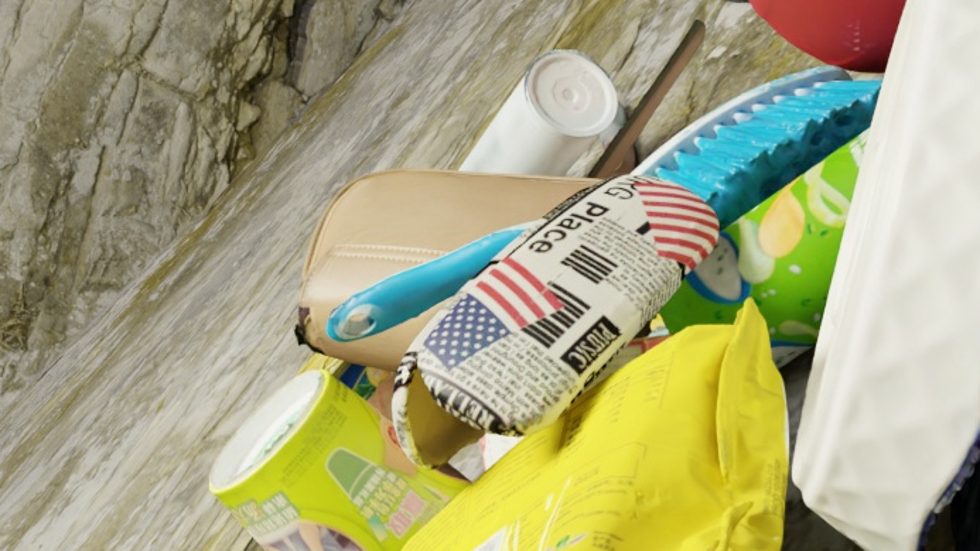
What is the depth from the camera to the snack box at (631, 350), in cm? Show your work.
Edges: (480, 458), (664, 324)
Real span parallel to the image plane ≈ 10.7 cm
Span in the image = √((664 − 480)² + (458 − 324)²) = 228 px
Focal length ≈ 1300 px
Depth = focal length × real span / span in the image = 1300 × 10.7 / 228 = 61.0 cm
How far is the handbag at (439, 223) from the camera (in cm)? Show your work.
Edges: (297, 338), (601, 180)
Real span parallel to the image plane ≈ 20.1 cm
Span in the image = √((601 − 297)² + (338 − 180)²) = 343 px
Depth = focal length × real span / span in the image = 1300 × 20.1 / 343 = 76.2 cm
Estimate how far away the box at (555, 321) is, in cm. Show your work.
Edges: (407, 456), (680, 185)
Real span parallel to the image plane ≈ 16.0 cm
Span in the image = √((680 − 407)² + (456 − 185)²) = 385 px
Depth = focal length × real span / span in the image = 1300 × 16.0 / 385 = 54.0 cm
